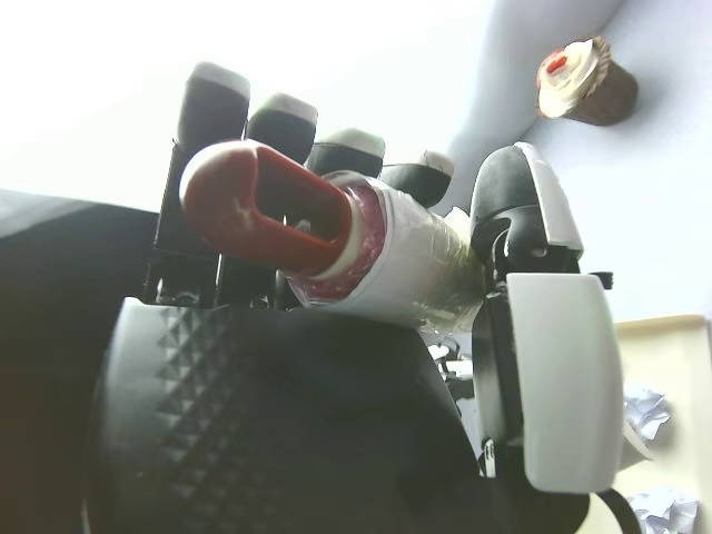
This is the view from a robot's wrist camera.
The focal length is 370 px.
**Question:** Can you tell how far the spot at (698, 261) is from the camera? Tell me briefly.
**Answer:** Somewhere near 264mm.

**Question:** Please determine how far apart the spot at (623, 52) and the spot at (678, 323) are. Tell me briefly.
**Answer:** About 260mm.

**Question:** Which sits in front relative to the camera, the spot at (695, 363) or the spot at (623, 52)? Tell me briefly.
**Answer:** Looks like the spot at (695, 363).

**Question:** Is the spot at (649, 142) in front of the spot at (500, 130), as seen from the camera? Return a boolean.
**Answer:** True

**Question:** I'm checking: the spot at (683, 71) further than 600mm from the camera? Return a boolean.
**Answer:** False

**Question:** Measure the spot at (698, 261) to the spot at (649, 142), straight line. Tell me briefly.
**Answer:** Roughly 113mm in a straight line.

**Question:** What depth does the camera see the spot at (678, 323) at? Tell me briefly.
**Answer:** Depth: 277mm.

